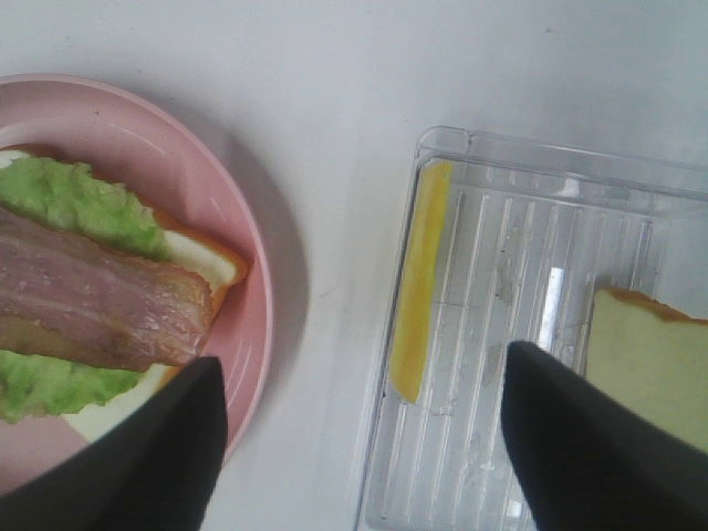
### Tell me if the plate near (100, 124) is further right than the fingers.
no

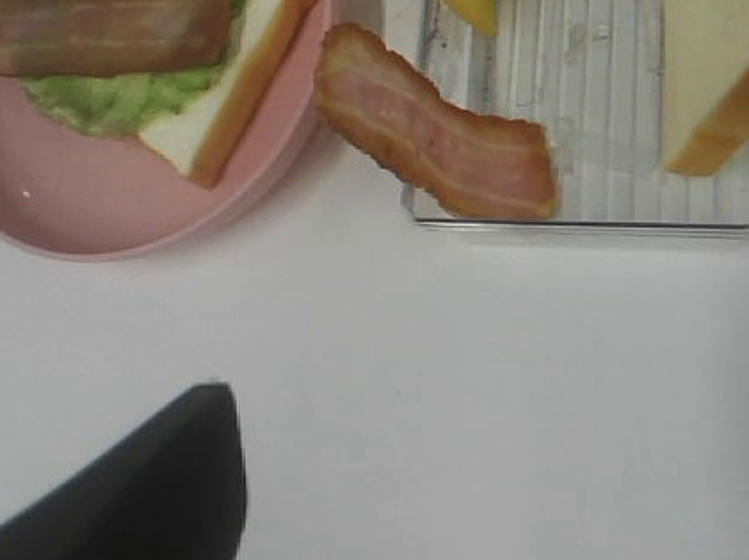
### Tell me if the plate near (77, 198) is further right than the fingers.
no

